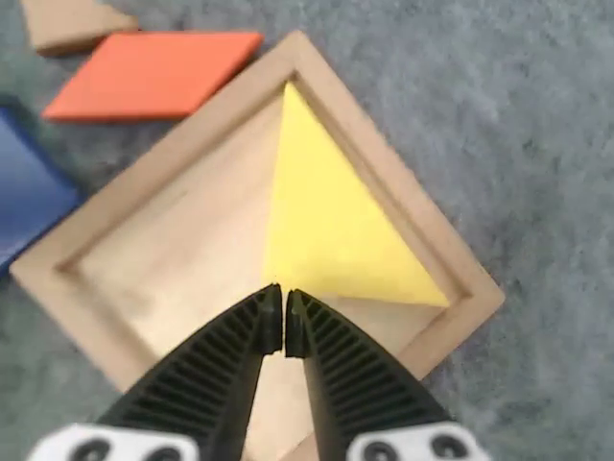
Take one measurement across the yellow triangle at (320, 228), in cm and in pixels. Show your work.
Actual span ≈ 4.7 cm
Edges: (263, 269), (370, 193)
Span in the image = √((370 − 263)² + (269 − 193)²) = 131 px
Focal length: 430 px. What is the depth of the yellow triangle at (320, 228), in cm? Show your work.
Depth = focal length × actual span ÷ span in the image = 430 × 4.7 ÷ 131 = 15.4 cm
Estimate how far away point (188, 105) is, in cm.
14.3
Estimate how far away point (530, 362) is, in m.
0.17
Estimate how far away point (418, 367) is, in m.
0.16
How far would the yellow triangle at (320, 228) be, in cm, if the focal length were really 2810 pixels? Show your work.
Depth = focal length × actual span ÷ span in the image = 2810 × 4.7 ÷ 131 = 100.8 cm
